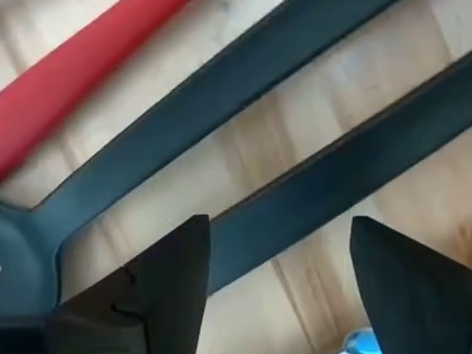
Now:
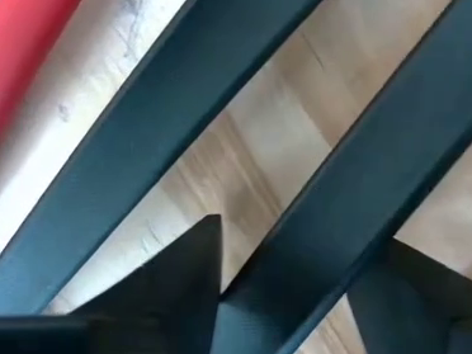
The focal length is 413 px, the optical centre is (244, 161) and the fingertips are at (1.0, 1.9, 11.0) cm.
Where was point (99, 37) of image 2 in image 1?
[198, 22]
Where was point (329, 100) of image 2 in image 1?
[347, 100]
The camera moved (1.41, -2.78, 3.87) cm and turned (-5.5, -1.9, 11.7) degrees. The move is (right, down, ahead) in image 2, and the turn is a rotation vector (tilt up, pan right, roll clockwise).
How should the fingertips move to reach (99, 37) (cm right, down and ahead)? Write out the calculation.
In image 1: (198, 22)
Lens distortion: small
Corrected for the turn = (198, 22) rotated by (5.5, 1.9, -11.7) degrees = (178, -11)
Shift in x = 178 - 99 = 79 px
Pixels from centre = 178 - 244 = -66 px
Depth = (focal length * move right - pixels from centre * move ahead) / shift = (413 * 1.41 - (-66) * 3.87) / 79 = (582.33 - (-255.42)) / 79 = 837.75 / 79 = 10.6 cm
Right of the camera = (x - centre x) * depth / focal length = (99 - 244) * 10.6 / 413 = -3.7 cm
Down from the camera = (y - centre y) * depth / focal length = (37 - 161) * 10.6 / 413 = -3.2 cm
From the fingertips = (right, down, depth) - fingertips = (-3.7, -3.2, 10.6) - (1.0, 1.9, 11.0) = (-4.7, -5.1, -0.4) cm
Between the fingers? no
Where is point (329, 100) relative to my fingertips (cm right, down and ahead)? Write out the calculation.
In image 1: (347, 100)
Lens distortion: small
Corrected for the turn = (347, 100) rotated by (5.5, 1.9, -11.7) degrees = (345, 37)
Shift in y = 37 - 100 = -63 px
Pixels from centre = 37 - 161 = -124 px
Depth = (focal length * move down - pixels from centre * move ahead) / shift = (413 * (-2.78) - (-124) * 3.87) / (-63) = (-1148.14 - (-479.88)) / (-63) = -668.26 / (-63) = 10.6 cm
Right of the camera = (x - centre x) * depth / focal length = (329 - 244) * 10.6 / 413 = 2.2 cm
Down from the camera = (y - centre y) * depth / focal length = (100 - 161) * 10.6 / 413 = -1.6 cm
From the fingertips = (right, down, depth) - fingertips = (2.2, -1.6, 10.6) - (1.0, 1.9, 11.0) = (1.2, -3.5, -0.4) cm
Between the fingers? no
